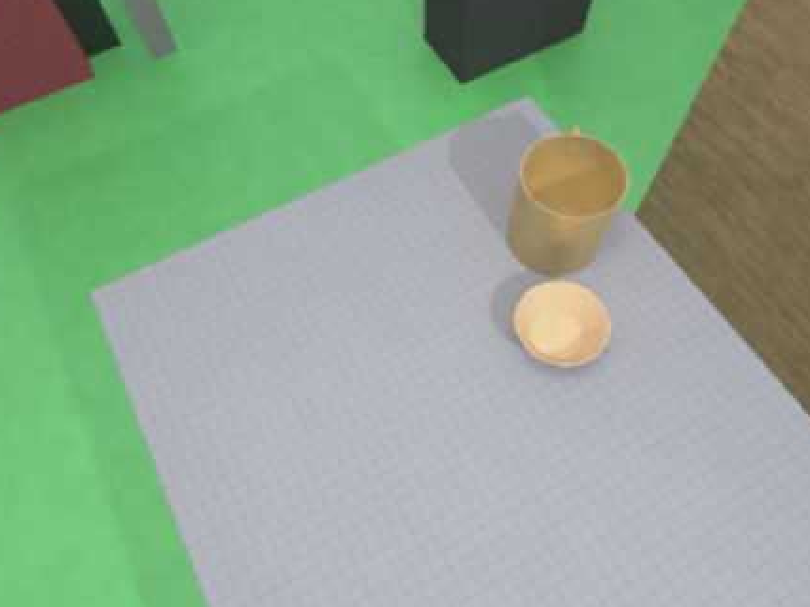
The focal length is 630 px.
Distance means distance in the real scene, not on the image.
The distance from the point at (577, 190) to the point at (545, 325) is 15 centimeters.
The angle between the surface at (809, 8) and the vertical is 0 deg.
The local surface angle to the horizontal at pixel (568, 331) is 1 deg.
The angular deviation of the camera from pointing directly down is 28 deg.
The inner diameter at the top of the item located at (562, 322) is 8 centimeters.
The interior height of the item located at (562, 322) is 3 centimeters.
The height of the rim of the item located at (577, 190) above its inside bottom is 9 centimeters.
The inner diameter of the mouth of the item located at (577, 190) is 9 centimeters.
